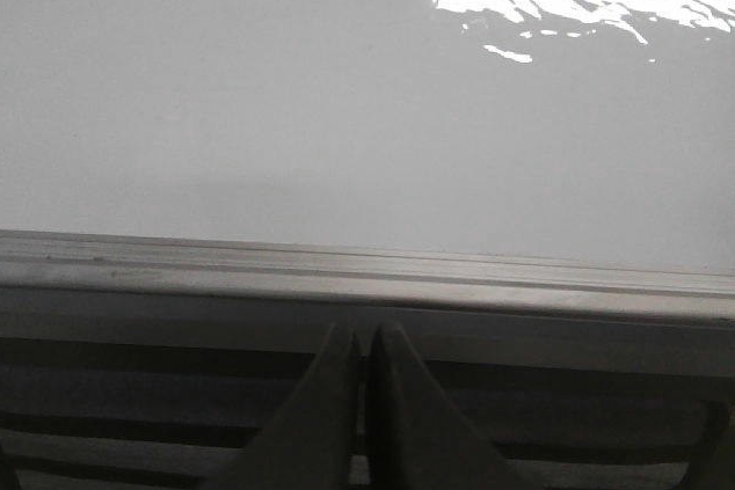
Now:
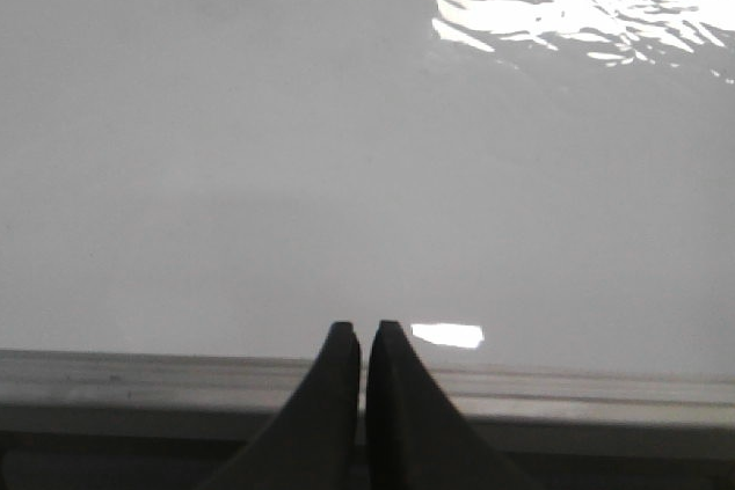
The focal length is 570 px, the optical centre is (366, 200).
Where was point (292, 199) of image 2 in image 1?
[288, 81]
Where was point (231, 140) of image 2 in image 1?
[224, 16]
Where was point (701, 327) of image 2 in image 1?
[705, 219]
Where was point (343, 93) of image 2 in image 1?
out of view
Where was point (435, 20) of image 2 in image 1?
out of view
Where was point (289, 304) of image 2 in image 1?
[283, 188]
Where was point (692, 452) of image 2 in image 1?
[691, 342]
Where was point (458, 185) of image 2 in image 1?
[463, 71]
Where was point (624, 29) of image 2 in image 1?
out of view
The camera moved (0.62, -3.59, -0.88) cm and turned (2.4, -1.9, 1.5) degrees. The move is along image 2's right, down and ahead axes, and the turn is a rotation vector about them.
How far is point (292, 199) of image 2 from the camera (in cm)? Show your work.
Same point in image 1: (288, 81)
Lens distortion: small
Corrected for the turn = (288, 81) rotated by (-2.4, 1.9, -1.5) degrees = (305, 108)
Shift in y = 108 - 199 = -91 px
Pixels from centre = 108 - 200 = -92 px
Depth = (focal length · move down - pixels from centre · move ahead) / shift = (570 · (-3.59) - (-92) · (-0.88)) / (-91) = (-2046.3 - 80.96) / (-91) = -2127.26 / (-91) = 23.4 cm
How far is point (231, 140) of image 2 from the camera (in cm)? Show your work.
Same point in image 1: (224, 16)
Lens distortion: small
Corrected for the turn = (224, 16) rotated by (-2.4, 1.9, -1.5) degrees = (241, 47)
Shift in y = 47 - 140 = -93 px
Pixels from centre = 47 - 200 = -153 px
Depth = (focal length · move down - pixels from centre · move ahead) / shift = (570 · (-3.59) - (-153) · (-0.88)) / (-93) = (-2046.3 - 134.64) / (-93) = -2180.94 / (-93) = 23.5 cm
